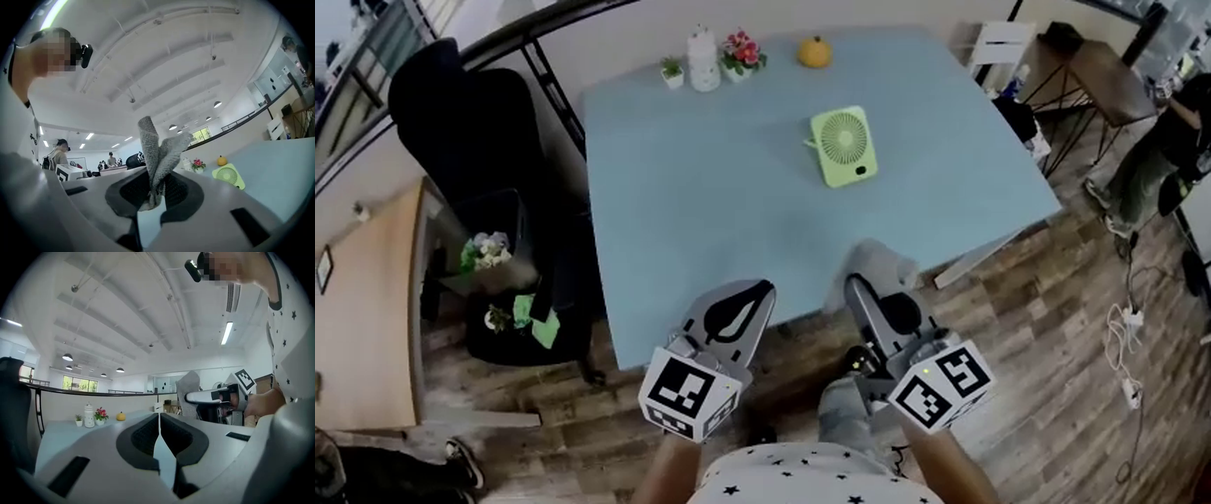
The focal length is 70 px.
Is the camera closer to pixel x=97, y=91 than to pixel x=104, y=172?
no
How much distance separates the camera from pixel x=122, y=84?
7.5 ft
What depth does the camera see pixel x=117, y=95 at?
8.2 ft
